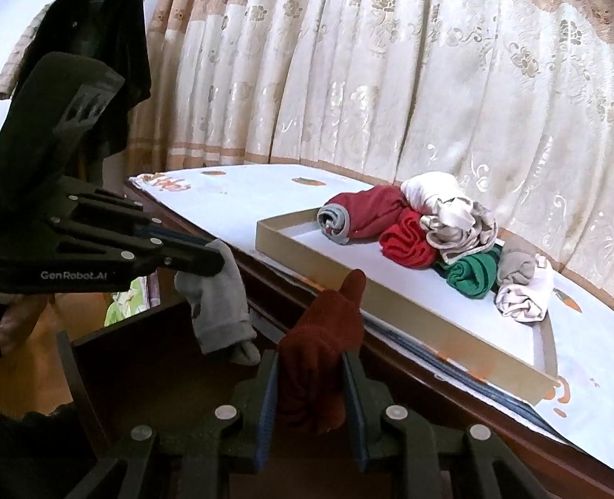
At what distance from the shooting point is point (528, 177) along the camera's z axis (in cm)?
49.7

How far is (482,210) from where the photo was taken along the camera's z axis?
0.27 m

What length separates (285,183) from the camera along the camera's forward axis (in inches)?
24.01

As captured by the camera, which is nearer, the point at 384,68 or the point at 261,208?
the point at 261,208

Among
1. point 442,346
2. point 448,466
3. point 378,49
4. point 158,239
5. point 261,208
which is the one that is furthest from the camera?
point 378,49

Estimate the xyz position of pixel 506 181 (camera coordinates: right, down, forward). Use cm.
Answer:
(47.2, -18.0, 54.0)

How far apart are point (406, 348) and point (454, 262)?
14.3 centimetres

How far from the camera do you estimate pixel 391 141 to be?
700mm

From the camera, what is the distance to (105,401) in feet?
0.67

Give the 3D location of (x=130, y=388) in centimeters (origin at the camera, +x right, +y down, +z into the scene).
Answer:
(-19.0, 14.0, 23.0)

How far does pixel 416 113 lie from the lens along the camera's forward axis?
2.059 ft

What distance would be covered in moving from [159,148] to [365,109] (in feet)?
3.86

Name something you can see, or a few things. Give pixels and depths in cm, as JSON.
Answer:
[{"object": "open drawer", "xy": [130, 360], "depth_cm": 25.5}]

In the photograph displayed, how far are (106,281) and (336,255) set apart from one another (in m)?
0.24

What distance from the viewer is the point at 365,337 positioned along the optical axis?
0.657ft

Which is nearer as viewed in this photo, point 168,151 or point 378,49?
point 378,49

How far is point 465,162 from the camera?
0.59 metres

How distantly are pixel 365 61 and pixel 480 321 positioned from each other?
73.5 centimetres
